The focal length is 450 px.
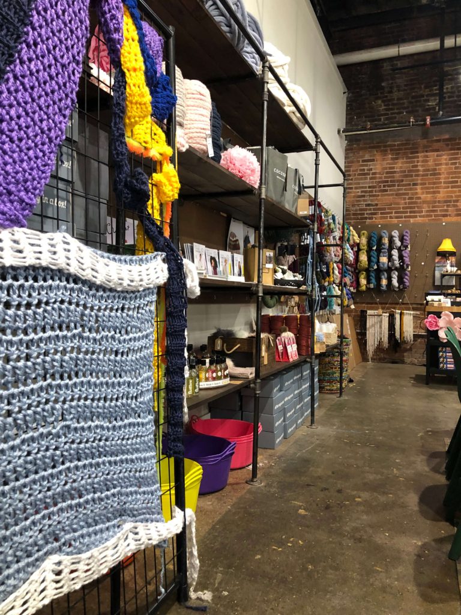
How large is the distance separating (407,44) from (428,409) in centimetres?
558

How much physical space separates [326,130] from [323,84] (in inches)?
22.5

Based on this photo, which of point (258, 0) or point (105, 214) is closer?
point (105, 214)

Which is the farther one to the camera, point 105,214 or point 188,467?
point 188,467

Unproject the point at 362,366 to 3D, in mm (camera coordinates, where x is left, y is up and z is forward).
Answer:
(-2033, -903, 6930)

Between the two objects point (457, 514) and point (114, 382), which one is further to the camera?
point (457, 514)

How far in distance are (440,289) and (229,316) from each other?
182 inches

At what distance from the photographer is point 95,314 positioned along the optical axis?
1.01 meters

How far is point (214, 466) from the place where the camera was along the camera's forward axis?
7.60 ft

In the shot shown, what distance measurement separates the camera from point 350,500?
2.32 m

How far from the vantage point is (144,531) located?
1.12 meters

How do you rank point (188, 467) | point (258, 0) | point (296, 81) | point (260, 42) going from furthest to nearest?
point (296, 81), point (258, 0), point (260, 42), point (188, 467)

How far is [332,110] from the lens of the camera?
657cm

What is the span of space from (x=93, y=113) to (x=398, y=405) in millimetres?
3880

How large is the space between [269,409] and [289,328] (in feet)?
3.09

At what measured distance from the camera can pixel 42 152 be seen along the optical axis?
877 millimetres

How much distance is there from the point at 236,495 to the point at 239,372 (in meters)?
0.71

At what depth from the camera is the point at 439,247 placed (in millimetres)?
6773

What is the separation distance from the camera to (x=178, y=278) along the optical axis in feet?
4.36

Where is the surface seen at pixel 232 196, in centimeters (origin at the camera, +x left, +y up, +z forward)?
(-1, 66, 267)

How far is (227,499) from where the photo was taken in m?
2.31

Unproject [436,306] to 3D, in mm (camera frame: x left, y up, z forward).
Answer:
(-2684, 12, 5863)

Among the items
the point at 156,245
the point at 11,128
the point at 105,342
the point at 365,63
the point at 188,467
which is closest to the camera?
the point at 11,128
